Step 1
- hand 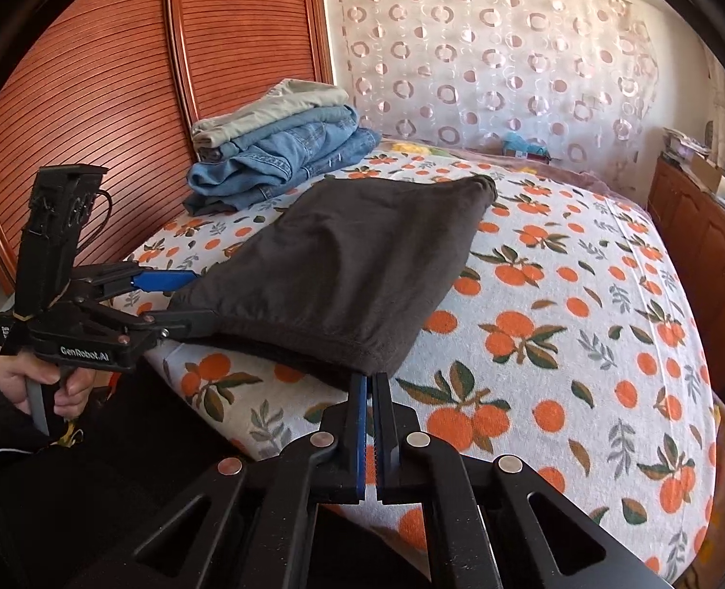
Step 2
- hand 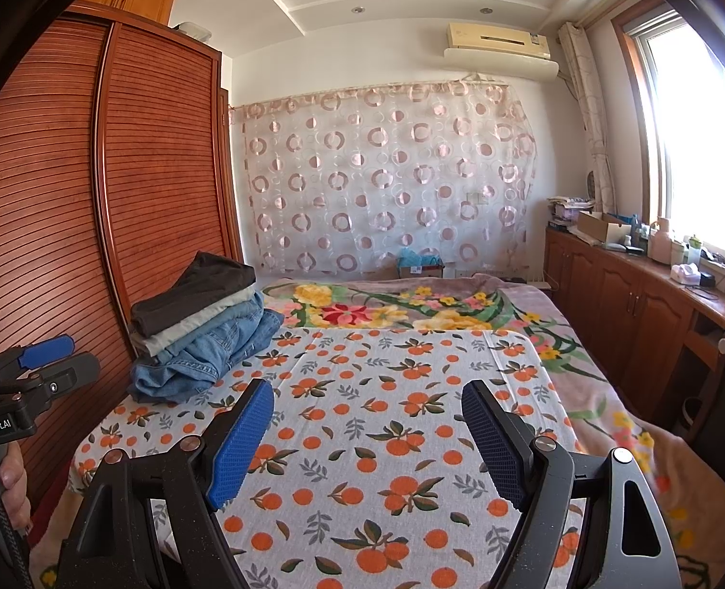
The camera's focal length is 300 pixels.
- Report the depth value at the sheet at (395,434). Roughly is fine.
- Approximately 32 cm
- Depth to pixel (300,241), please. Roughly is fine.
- Approximately 230 cm
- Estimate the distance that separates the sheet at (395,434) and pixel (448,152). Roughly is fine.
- Approximately 206 cm
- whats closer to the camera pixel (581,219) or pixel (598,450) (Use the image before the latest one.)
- Pixel (598,450)
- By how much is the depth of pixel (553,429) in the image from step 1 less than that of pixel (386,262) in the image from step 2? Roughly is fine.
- 213 cm
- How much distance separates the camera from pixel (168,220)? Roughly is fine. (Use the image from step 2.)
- Approximately 96 cm
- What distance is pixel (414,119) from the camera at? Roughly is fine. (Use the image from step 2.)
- Approximately 185 cm
